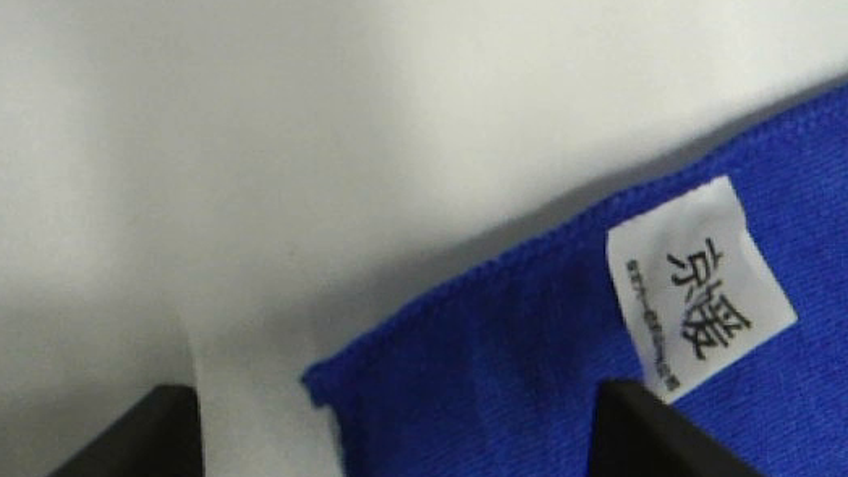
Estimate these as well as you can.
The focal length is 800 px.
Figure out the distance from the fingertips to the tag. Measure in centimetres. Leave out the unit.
5.8
